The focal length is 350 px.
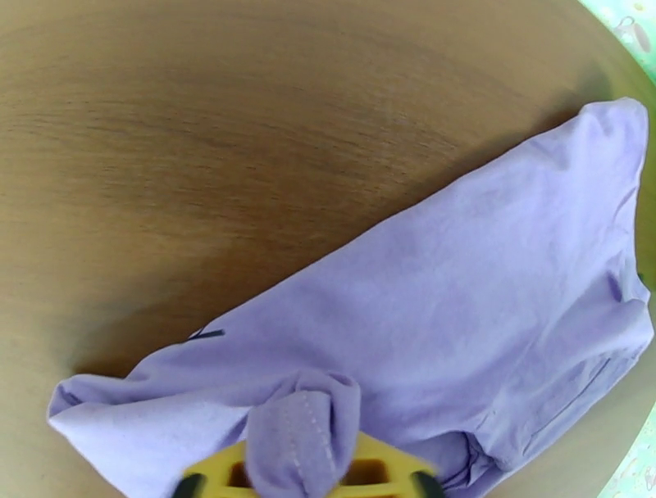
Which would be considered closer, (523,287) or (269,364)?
(269,364)

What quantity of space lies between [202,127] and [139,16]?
0.064 m

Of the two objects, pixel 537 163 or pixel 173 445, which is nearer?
pixel 173 445

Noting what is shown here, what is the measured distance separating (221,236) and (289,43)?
3.24 inches

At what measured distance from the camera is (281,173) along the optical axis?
5.06 inches

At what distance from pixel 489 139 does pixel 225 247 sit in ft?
0.418

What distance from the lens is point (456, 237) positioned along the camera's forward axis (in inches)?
5.13

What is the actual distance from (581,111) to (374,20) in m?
0.131

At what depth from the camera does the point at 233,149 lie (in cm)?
12.3

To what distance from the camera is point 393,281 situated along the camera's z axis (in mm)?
128

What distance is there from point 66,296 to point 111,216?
1.80 inches

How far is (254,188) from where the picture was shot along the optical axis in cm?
12.8

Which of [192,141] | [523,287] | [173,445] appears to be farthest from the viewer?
[523,287]

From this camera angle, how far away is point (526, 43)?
13.0cm

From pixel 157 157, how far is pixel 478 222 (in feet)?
0.432

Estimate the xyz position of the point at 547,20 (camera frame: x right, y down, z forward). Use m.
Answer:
(0.144, -0.146, 0.129)

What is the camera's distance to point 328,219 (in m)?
0.135

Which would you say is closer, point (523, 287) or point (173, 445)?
point (173, 445)

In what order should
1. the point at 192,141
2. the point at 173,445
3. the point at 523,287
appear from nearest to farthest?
the point at 173,445 → the point at 192,141 → the point at 523,287

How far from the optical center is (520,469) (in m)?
0.208

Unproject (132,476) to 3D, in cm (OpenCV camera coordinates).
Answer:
(-7.7, 9.2, 10.7)

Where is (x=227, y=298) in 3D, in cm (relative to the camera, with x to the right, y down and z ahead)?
(-3.5, 1.6, 13.6)

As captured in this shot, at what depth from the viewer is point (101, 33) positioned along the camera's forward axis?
10.0 centimetres
